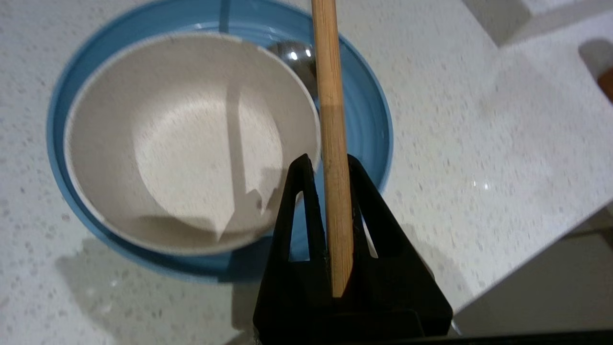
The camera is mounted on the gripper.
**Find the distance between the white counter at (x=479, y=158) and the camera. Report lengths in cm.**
24.7 cm

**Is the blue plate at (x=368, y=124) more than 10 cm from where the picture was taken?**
yes

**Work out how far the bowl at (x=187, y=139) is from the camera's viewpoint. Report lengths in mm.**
196 mm

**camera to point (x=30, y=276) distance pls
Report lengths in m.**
0.161 m

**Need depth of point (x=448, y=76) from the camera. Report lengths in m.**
0.274 m

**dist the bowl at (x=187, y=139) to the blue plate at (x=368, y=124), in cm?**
12.2 cm

